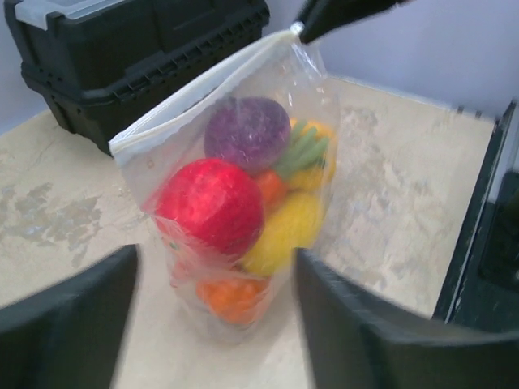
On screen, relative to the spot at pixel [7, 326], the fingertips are higher.
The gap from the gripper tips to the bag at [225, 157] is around 13.1 centimetres.
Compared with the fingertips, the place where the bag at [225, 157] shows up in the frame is higher.
